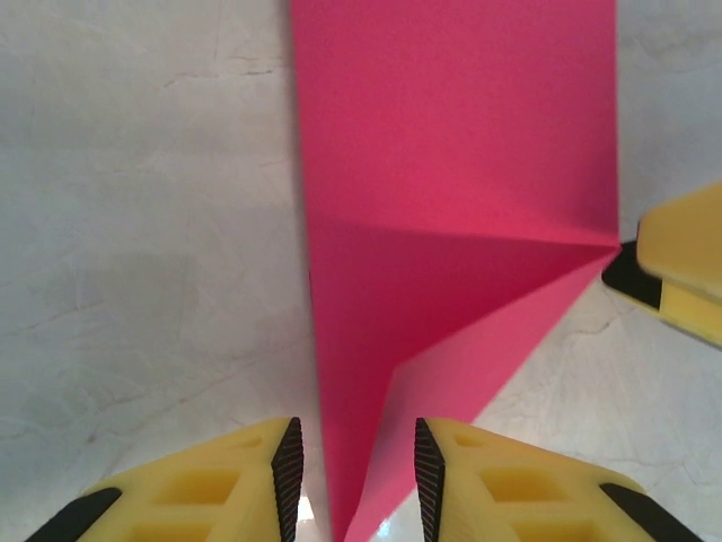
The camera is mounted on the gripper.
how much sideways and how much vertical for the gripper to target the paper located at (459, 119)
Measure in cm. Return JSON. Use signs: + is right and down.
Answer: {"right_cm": 3.8, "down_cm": -5.2}
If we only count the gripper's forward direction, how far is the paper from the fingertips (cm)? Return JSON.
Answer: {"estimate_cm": 10.3}
